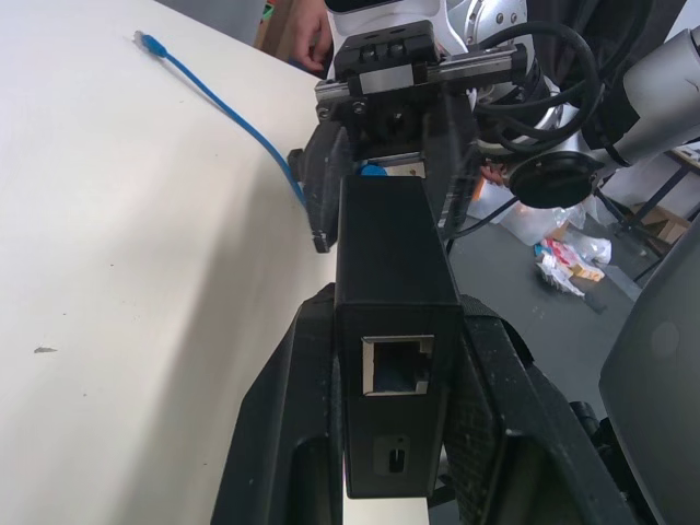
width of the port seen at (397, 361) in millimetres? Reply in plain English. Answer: About 11 mm.
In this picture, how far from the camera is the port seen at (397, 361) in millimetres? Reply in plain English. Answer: Maybe 73 mm.
